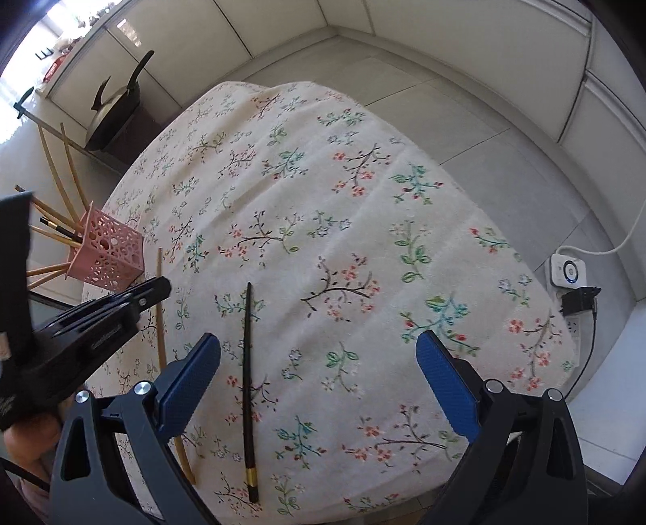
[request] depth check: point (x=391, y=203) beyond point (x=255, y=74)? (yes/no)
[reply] No
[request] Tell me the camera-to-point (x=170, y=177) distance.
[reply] About 11.9 in
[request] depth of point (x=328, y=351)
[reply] About 6.6 in
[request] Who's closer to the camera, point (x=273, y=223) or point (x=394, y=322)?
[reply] Point (x=394, y=322)
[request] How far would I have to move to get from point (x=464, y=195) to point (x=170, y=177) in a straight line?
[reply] About 14.5 in
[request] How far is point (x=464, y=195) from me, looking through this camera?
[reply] About 6.7 in
